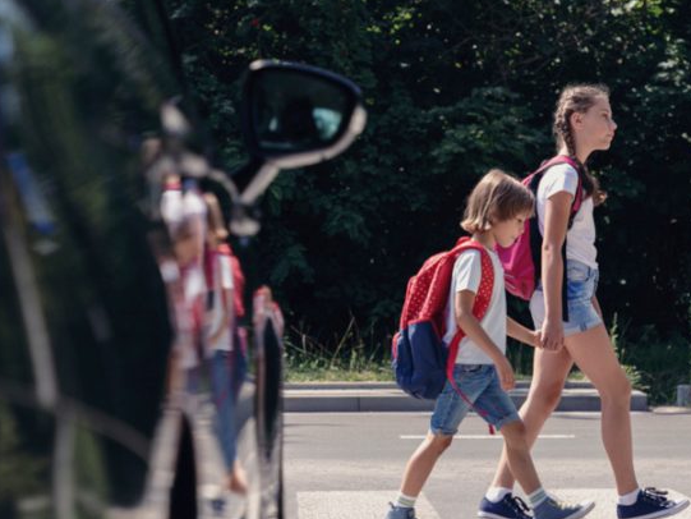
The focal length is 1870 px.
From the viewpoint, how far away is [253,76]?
320cm

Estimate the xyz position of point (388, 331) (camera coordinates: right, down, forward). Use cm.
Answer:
(47, 78, 2027)

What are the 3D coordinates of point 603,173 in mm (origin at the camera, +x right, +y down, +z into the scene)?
(2885, -964, 20958)

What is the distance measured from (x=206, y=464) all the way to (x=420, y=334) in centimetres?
472

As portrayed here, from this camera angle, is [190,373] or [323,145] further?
[323,145]

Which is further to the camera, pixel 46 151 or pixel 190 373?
pixel 190 373

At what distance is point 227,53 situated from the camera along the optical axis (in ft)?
67.0

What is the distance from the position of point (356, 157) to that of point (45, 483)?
18.8m

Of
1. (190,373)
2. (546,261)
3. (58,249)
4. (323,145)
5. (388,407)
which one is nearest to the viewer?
(58,249)

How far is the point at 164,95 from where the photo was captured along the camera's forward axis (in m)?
2.30

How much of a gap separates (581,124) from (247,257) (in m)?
4.32

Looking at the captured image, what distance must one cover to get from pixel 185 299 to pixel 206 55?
1836cm

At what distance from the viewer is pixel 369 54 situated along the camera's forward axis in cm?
1990

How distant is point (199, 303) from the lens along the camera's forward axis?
2.17 meters

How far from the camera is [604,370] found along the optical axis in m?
7.26

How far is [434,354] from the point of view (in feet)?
22.7

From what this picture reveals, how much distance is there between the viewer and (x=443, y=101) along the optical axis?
68.8ft

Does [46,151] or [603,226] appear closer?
[46,151]

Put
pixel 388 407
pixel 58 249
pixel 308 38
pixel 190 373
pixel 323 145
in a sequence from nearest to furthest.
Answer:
1. pixel 58 249
2. pixel 190 373
3. pixel 323 145
4. pixel 388 407
5. pixel 308 38

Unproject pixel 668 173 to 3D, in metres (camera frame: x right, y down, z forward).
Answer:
(3.68, -0.98, 21.34)

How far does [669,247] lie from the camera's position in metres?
21.8

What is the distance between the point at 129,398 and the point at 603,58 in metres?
20.2

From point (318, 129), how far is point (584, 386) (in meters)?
11.4
